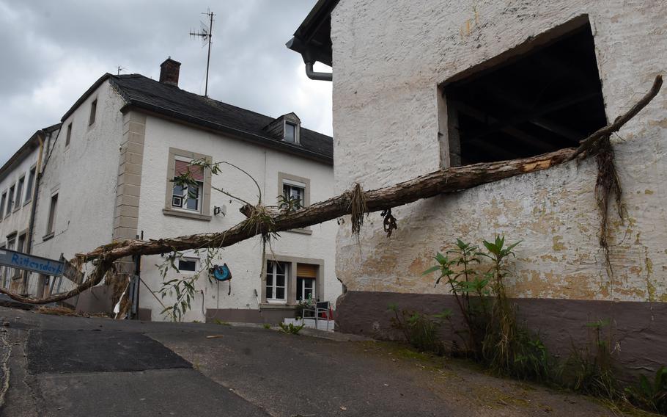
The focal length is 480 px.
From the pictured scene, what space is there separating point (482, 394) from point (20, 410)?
120 inches

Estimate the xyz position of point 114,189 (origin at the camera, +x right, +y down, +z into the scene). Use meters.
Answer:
(-5.77, -0.51, 12.60)

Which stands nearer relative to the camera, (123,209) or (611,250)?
(611,250)

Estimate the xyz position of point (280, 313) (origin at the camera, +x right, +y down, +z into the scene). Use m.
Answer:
(-1.64, 3.24, 14.70)

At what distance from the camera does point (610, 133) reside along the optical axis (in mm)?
3838

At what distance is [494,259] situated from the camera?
174 inches

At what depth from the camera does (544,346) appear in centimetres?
410

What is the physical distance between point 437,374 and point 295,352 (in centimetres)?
142

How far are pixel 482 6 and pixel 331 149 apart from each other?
13.3 m

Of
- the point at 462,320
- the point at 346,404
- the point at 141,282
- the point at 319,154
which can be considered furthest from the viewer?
the point at 319,154

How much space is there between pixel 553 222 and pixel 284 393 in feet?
9.04

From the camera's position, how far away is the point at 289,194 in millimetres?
16109

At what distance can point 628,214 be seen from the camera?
3.82 meters

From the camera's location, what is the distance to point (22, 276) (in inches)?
679

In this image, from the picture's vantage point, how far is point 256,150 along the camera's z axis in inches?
602

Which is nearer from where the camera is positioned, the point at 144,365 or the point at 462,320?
the point at 144,365

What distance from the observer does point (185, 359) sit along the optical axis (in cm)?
432

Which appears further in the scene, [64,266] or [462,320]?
[64,266]

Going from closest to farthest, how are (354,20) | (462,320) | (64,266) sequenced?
1. (462,320)
2. (354,20)
3. (64,266)

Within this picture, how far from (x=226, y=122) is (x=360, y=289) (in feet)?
35.8

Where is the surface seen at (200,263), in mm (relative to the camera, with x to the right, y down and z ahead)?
(-3702, 1519, 13297)

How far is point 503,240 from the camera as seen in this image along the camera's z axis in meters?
4.48

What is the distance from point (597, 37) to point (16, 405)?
5.28 metres
